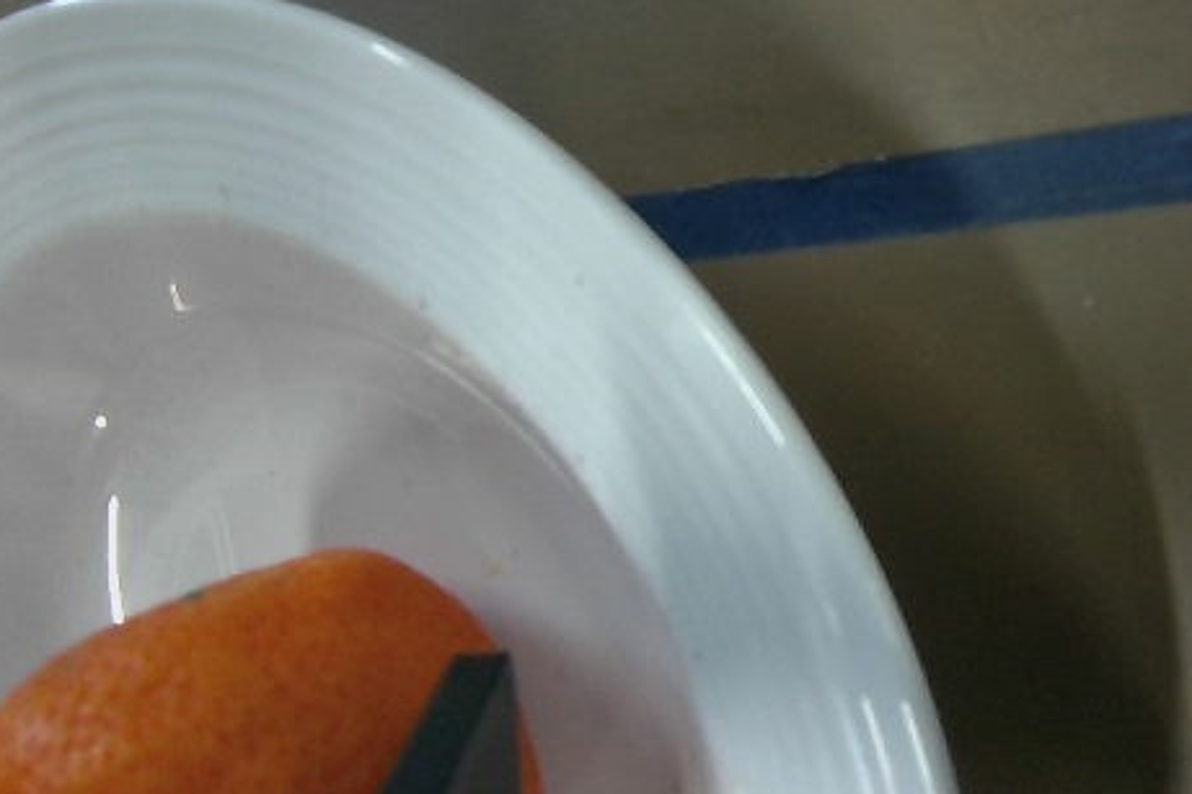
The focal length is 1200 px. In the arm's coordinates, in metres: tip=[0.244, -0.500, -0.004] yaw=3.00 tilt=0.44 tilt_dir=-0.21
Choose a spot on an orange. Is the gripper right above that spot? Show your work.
Orange: at (262, 697)
Spot straight below the gripper: (864, 676)
Gap right in the picture ≈ -0.052 m
Gap up in the picture ≈ 0.011 m
Picture right, in the arm's axes = (cos(yaw), sin(yaw)) = (cos(3.00), sin(3.00)) = (-0.990, 0.141)
Picture up, in the arm's axes = (-sin(yaw), cos(yaw)) = (-0.141, -0.990)
Move = gap right × picture right + gap up × picture up = -0.052 × (-0.990, 0.141) + 0.011 × (-0.141, -0.990) = (0.050, -0.018) m
New position = tip + move = (0.244, -0.500) + (0.050, -0.018) = (0.294, -0.518) m
Distance to move = √(0.050² + (-0.018)²) = 0.053 m
Lined up (within 0.02 m)? 0.053 ≥ 0.02, so no
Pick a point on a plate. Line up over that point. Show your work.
Plate: at (285, 296)
Spot straight below the gripper: (864, 676)
Gap right in the picture ≈ -0.076 m
Gap up in the picture ≈ 0.052 m
Picture right, in the arm's axes = (cos(yaw), sin(yaw)) = (cos(3.00), sin(3.00)) = (-0.990, 0.141)
Picture up, in the arm's axes = (-sin(yaw), cos(yaw)) = (-0.141, -0.990)
Move = gap right × picture right + gap up × picture up = -0.076 × (-0.990, 0.141) + 0.052 × (-0.141, -0.990) = (0.068, -0.062) m
New position = tip + move = (0.244, -0.500) + (0.068, -0.062) = (0.312, -0.562) m
Distance to move = √(0.068² + (-0.062)²) = 0.092 m
Lined up before the move (within 0.02 m)? 0.092 ≥ 0.02, so no
